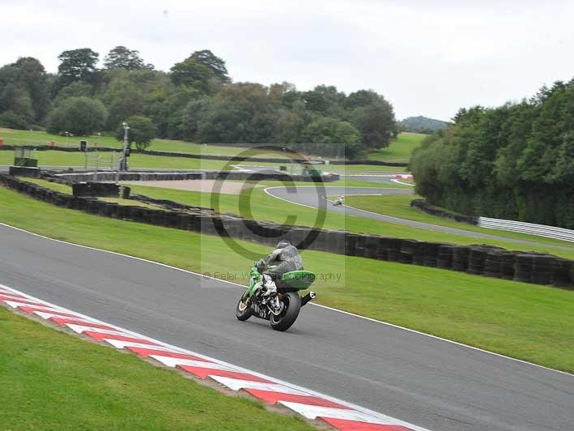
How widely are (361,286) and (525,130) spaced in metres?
36.7

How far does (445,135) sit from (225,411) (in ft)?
188

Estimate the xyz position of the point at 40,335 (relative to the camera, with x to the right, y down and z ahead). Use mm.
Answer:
(-2866, 1395, 8831)

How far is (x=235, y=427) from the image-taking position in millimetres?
6118

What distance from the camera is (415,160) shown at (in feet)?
203

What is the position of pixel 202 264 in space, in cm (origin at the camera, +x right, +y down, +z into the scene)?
(-203, 118, 1837)

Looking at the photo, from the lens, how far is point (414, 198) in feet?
219

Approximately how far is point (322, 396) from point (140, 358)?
81.5 inches

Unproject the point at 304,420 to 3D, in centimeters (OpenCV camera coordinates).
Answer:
(15, 180, 670)

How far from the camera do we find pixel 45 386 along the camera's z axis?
6.44 meters

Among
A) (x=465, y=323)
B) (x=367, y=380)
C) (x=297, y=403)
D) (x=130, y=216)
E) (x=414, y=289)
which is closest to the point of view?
(x=297, y=403)

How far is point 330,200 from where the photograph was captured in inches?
2131

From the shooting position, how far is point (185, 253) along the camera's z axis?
20.4 metres

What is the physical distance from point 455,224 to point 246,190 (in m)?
14.4

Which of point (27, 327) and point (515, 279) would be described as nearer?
point (27, 327)

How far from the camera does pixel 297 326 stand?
12.0 metres

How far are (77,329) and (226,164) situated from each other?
59.0m

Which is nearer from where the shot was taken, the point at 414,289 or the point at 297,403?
the point at 297,403

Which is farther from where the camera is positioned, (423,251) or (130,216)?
(130,216)

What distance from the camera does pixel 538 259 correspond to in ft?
59.0

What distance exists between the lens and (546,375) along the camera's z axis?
9.78 m

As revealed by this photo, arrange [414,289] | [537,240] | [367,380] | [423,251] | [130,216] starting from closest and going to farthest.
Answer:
[367,380]
[414,289]
[423,251]
[130,216]
[537,240]

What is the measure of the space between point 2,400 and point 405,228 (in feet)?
111
